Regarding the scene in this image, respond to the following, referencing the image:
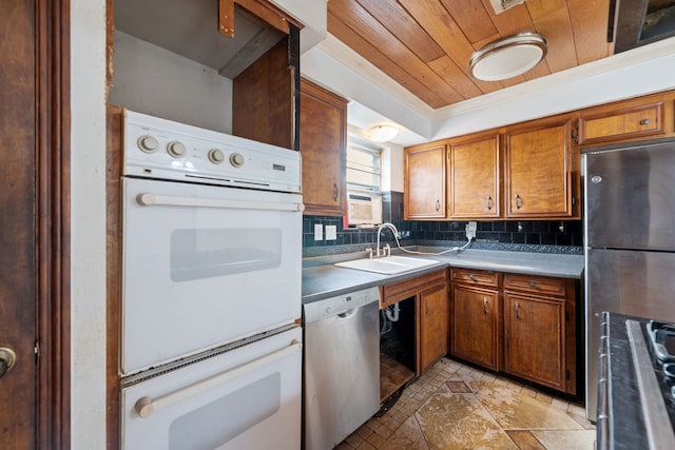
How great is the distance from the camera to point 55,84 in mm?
663

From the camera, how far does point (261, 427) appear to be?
39.9 inches

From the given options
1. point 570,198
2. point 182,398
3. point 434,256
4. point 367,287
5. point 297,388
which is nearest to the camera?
point 182,398

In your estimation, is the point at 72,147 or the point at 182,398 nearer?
the point at 72,147

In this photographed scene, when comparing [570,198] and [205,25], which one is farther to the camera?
[570,198]

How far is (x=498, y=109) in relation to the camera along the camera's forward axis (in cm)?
234

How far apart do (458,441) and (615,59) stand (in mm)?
2614

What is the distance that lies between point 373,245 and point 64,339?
7.02ft

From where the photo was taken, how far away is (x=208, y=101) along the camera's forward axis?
4.70ft

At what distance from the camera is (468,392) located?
1.92 meters

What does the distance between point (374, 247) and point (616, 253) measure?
5.23ft

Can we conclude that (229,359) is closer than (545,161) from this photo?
Yes

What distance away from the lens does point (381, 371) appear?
203cm

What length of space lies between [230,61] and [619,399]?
182cm

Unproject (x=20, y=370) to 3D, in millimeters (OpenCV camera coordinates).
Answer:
(-726, 333, 626)

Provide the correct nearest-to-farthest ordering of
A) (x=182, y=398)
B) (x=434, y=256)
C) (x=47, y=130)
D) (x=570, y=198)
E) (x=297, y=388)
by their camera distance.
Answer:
(x=47, y=130)
(x=182, y=398)
(x=297, y=388)
(x=570, y=198)
(x=434, y=256)

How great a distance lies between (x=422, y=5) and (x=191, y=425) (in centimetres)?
204

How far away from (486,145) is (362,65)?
1.32 meters

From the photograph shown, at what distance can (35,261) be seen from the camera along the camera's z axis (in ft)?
2.10

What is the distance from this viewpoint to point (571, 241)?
7.38 feet

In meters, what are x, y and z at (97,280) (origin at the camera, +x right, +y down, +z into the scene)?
(-0.63, 0.15, 0.71)

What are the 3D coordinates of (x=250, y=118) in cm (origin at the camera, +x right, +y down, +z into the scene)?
(-44, -54, 139)

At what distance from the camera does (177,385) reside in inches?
32.4
